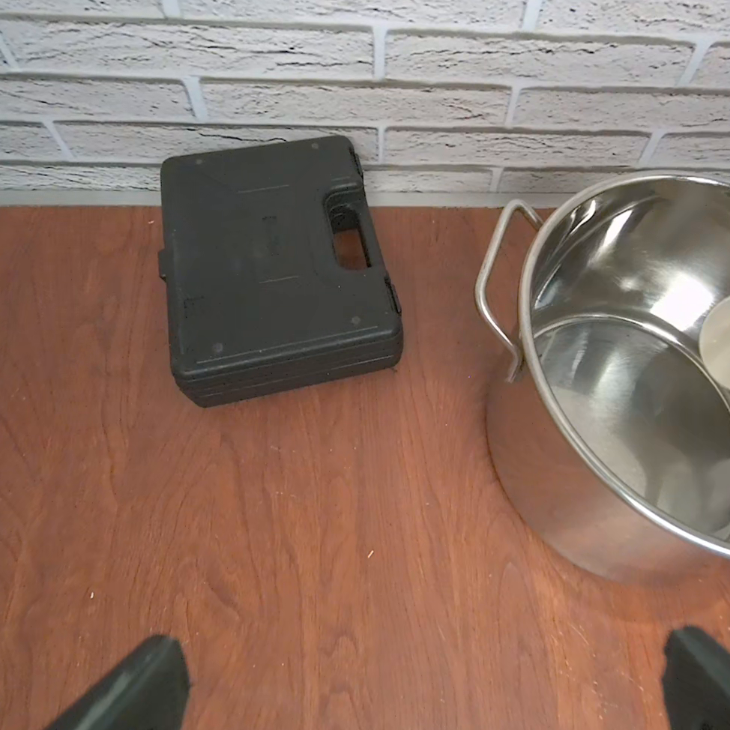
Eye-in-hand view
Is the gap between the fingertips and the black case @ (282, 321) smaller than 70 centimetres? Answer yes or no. yes
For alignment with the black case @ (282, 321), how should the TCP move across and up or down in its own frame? left by 11.9 centimetres, down by 7.1 centimetres
